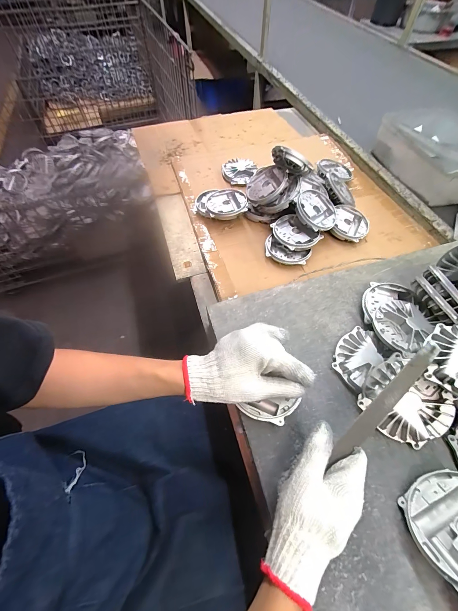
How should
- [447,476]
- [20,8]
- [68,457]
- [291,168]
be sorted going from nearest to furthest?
[447,476]
[68,457]
[291,168]
[20,8]

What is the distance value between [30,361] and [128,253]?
126.2 cm

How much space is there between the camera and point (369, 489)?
0.33 m

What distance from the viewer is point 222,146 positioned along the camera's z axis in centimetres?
92.6

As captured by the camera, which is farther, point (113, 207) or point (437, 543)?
point (113, 207)

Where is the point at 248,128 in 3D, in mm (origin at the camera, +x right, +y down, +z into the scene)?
(72, -670, 976)

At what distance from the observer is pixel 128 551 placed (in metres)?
0.36

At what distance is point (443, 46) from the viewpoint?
1623mm

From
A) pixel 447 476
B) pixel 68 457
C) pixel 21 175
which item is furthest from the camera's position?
pixel 21 175

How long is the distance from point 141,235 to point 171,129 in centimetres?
58.9

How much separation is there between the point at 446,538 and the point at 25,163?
7.091 feet

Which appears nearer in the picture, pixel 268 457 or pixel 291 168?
pixel 268 457

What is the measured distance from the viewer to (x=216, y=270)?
59.5cm

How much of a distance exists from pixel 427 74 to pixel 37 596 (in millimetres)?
2312

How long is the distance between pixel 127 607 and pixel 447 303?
616 millimetres

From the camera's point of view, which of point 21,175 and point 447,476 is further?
point 21,175

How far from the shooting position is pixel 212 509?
42.5cm

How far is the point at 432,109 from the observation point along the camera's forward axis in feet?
4.79

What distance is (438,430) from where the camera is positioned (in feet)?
1.10

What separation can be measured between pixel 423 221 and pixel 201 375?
0.73 meters

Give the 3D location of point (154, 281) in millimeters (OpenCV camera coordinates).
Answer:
(-451, -147, 1551)

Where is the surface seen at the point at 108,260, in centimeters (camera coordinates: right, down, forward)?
(-68.4, -25.3, 146.0)

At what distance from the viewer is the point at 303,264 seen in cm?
60.2
